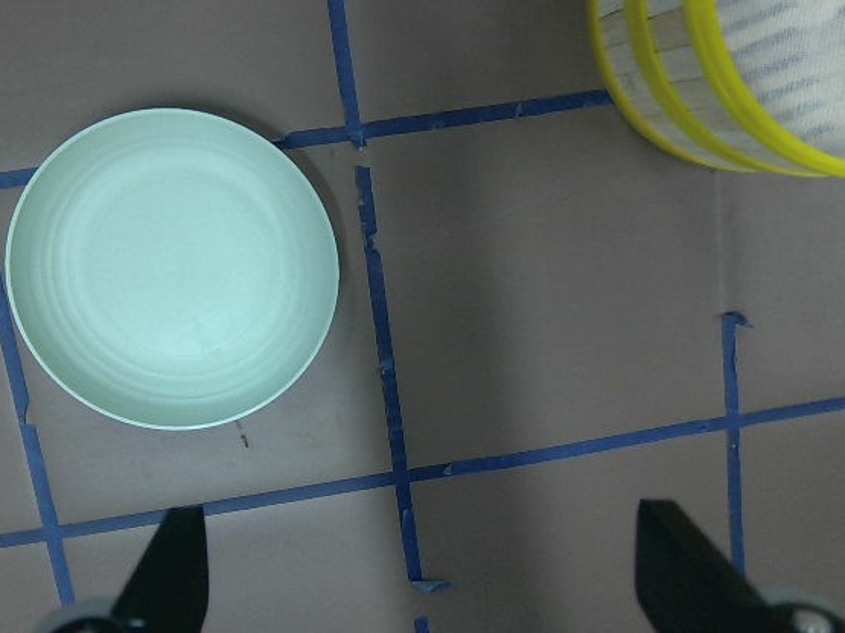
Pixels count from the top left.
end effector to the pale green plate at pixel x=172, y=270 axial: 0.299m
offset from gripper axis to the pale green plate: 0.137m to the left; 0.024m up
